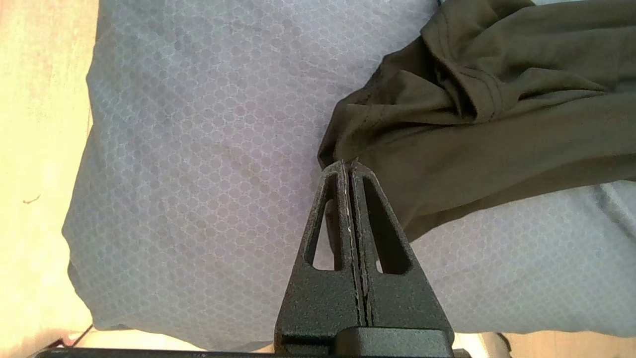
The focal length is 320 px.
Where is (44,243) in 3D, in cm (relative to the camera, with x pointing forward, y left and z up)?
(65.0, 55.2, -11.8)

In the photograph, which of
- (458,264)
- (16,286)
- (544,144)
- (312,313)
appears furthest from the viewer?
(16,286)

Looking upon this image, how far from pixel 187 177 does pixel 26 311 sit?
2.311 ft

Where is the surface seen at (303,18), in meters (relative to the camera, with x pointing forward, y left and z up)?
(0.214, 0.009, 0.111)

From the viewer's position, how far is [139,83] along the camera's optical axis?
0.213 meters

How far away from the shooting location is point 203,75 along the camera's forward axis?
0.684 feet

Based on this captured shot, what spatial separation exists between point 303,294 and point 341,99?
0.164 m

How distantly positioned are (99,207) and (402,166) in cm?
20.0

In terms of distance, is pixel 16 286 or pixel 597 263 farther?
pixel 16 286

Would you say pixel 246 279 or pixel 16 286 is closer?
pixel 246 279

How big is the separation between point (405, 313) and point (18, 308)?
86.0cm

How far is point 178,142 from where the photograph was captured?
8.16 inches

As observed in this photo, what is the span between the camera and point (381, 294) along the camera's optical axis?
0.077 m

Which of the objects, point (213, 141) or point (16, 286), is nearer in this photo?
point (213, 141)

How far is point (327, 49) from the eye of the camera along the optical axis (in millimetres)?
215

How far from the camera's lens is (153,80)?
0.691ft

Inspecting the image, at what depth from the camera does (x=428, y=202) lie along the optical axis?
0.595 ft

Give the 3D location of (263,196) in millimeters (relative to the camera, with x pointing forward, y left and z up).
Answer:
(213, 36, -8)

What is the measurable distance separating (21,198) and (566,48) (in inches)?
34.92

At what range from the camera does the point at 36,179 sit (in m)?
0.656

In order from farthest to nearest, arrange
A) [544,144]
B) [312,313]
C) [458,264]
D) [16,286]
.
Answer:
[16,286], [458,264], [544,144], [312,313]

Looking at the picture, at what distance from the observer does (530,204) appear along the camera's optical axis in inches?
9.28

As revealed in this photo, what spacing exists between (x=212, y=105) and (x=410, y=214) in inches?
5.51
